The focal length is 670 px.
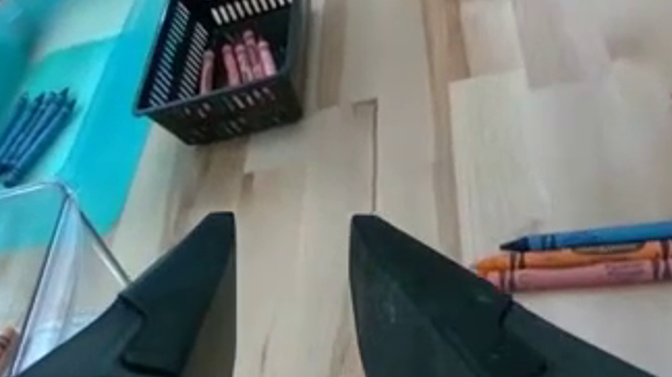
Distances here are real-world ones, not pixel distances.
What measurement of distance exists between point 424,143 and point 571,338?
0.32 meters

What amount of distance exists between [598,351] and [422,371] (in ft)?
0.06

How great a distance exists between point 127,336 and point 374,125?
1.172ft

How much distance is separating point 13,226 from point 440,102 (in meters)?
0.29

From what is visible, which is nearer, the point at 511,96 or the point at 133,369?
the point at 133,369

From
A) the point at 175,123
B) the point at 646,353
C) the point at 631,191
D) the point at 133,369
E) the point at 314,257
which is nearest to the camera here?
the point at 133,369

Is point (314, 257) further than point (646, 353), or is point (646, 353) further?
point (314, 257)

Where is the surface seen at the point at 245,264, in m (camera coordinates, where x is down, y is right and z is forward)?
(0.042, -0.052, 0.383)

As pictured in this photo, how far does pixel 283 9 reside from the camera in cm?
51.3

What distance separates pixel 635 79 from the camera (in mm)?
373

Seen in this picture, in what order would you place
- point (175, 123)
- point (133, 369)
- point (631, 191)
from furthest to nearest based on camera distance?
point (175, 123) → point (631, 191) → point (133, 369)

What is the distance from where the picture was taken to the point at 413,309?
0.268ft

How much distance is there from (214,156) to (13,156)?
7.64 inches

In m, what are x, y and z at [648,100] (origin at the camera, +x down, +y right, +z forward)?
(-0.046, 0.156, 0.362)

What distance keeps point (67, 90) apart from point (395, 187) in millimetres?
325

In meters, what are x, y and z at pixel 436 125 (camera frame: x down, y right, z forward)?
(-0.037, 0.056, 0.400)

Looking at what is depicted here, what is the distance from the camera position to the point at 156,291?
75 millimetres

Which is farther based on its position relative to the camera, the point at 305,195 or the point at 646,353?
the point at 305,195

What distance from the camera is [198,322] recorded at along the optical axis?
0.07 m

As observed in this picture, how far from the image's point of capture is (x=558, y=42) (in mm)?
406

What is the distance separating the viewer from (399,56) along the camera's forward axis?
17.52 inches

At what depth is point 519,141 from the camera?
373 millimetres

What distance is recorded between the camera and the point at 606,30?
401mm
